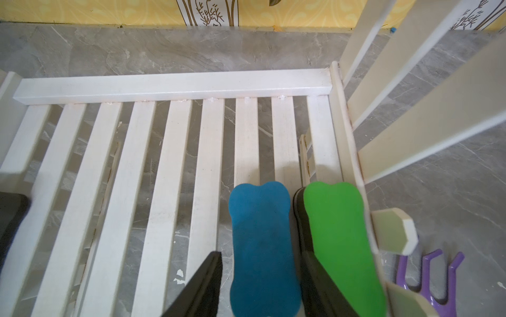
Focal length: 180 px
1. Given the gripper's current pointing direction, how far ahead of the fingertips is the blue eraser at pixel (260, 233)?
15 millimeters
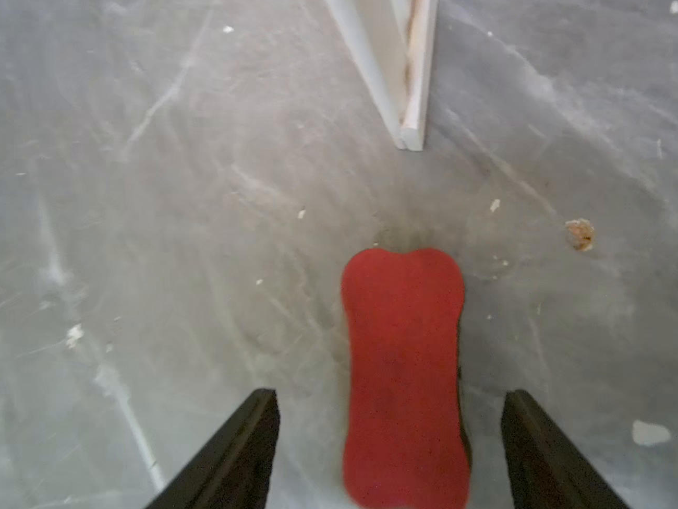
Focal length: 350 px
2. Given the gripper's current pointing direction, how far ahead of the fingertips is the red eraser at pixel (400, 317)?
21 millimeters
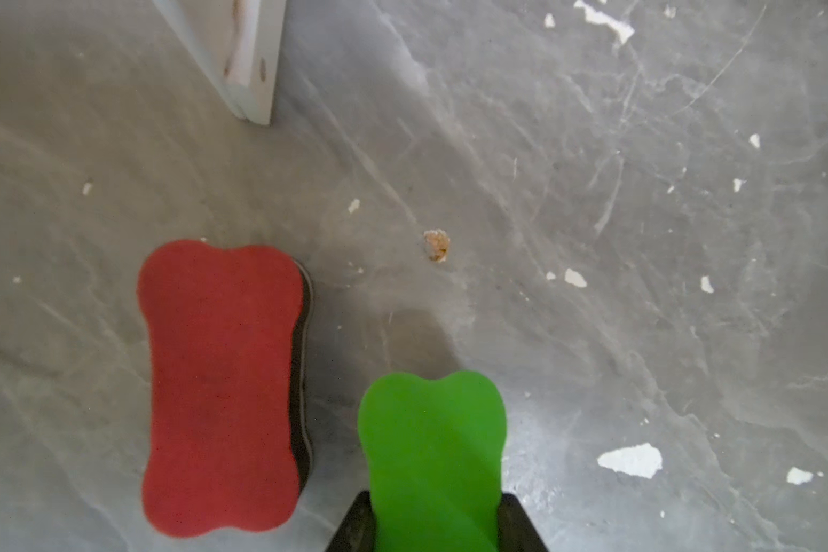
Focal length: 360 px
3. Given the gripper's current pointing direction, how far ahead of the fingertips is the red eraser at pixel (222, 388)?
13 millimeters
